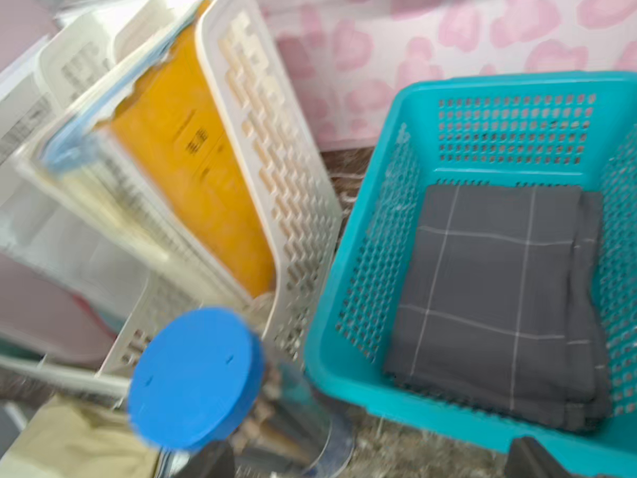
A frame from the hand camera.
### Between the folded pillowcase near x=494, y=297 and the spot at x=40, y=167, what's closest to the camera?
spot at x=40, y=167

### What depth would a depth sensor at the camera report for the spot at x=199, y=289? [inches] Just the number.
12.9

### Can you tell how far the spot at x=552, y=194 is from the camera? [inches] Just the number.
13.8

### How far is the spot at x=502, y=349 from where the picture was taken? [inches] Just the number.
11.4

